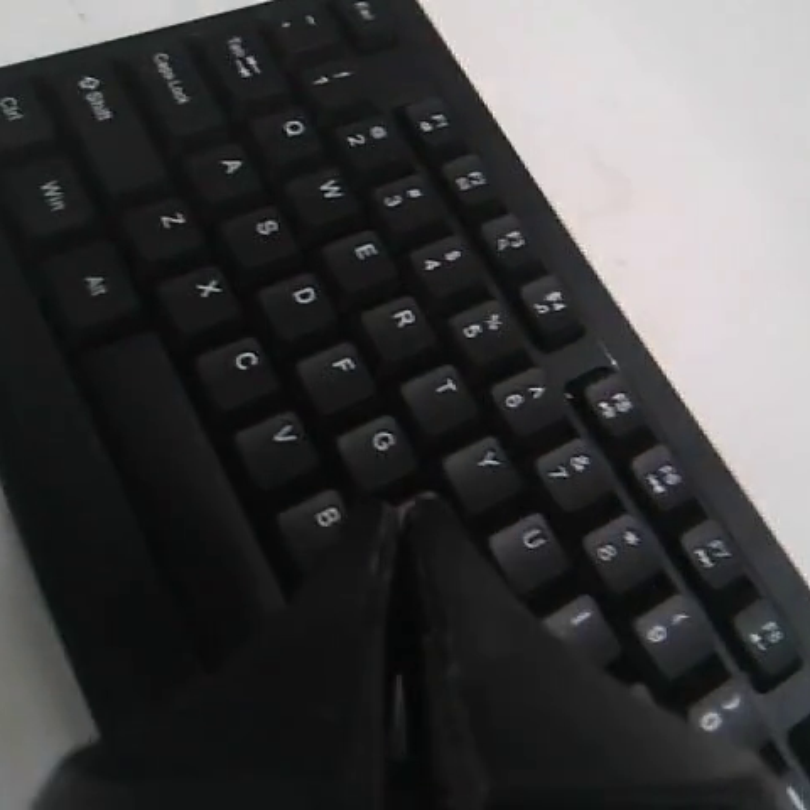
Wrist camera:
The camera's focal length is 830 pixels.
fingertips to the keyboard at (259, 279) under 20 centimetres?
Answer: yes
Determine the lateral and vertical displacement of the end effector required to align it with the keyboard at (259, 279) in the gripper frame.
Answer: left 3.0 centimetres, up 2.6 centimetres
